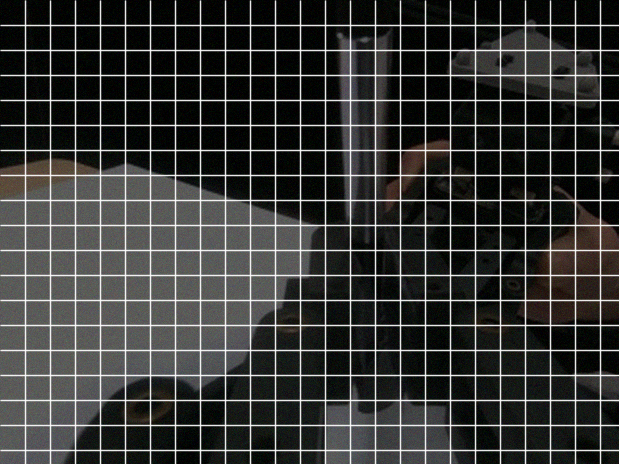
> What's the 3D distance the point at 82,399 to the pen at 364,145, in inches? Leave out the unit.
8.9
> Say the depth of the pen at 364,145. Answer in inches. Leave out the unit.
3.1
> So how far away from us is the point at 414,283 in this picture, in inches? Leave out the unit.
3.2
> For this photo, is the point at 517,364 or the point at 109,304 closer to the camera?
point at 517,364
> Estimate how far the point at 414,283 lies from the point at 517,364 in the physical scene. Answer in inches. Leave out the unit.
1.0
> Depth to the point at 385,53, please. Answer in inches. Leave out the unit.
2.7
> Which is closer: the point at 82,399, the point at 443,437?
point at 82,399
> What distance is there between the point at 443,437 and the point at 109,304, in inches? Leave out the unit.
9.6
